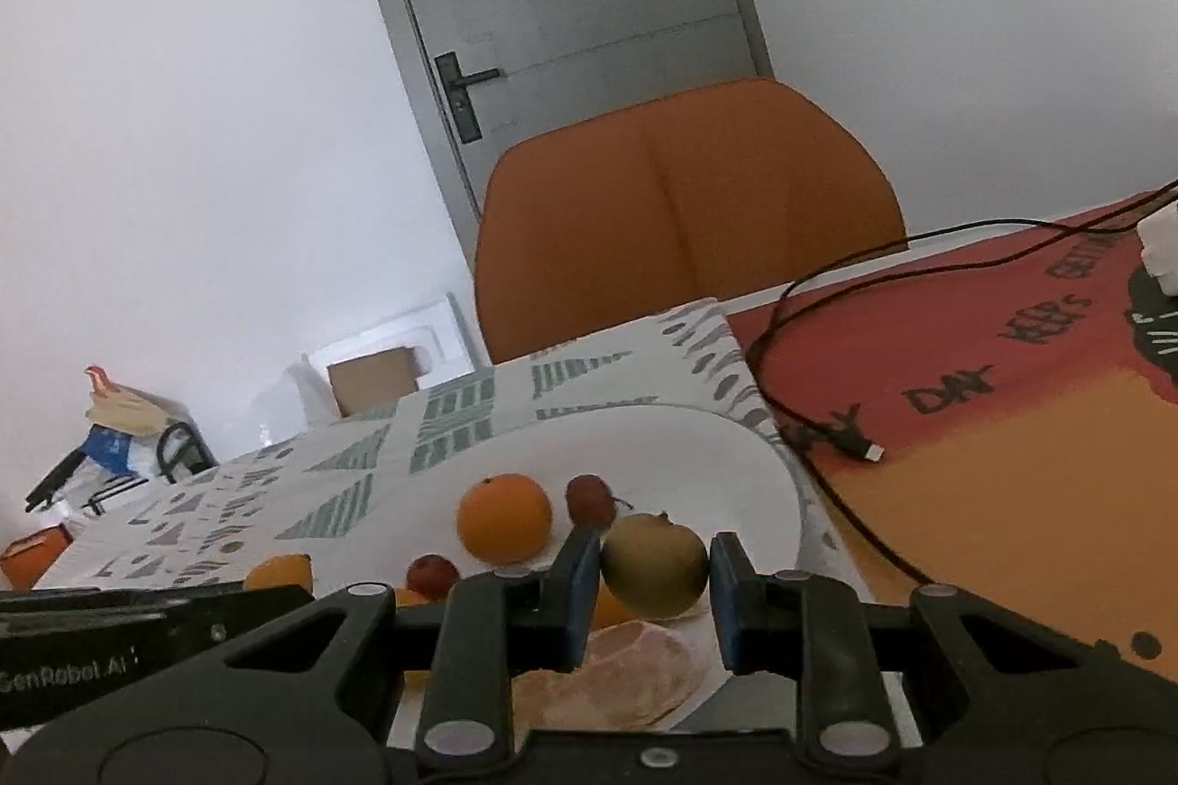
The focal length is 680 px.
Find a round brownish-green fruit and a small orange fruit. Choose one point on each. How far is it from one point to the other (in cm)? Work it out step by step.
Round brownish-green fruit: pixel (657, 567), depth ~ 12.4 cm
Small orange fruit: pixel (501, 518), depth ~ 27.5 cm
Gap in the image plane ~ 7.0 cm
Depth gap = 27.5 - 12.4 = 15.1 cm
Distance = sqrt(gap in the image plane**2 + depth gap**2) = sqrt(7.0**2 + 15.1**2) = 16.6 cm
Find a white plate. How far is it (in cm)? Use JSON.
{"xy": [692, 465], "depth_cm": 28.2}
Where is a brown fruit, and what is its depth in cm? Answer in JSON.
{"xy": [586, 497], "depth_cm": 28.4}
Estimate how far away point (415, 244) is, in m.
1.62
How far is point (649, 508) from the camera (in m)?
0.29
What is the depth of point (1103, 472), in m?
0.24
